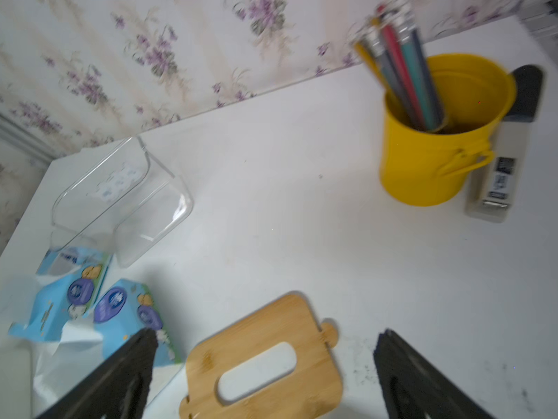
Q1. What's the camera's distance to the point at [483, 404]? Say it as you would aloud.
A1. twenty-one centimetres

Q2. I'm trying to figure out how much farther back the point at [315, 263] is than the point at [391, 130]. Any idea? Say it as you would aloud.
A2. seven centimetres

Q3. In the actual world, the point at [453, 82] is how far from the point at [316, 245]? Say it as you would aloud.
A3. twenty-two centimetres

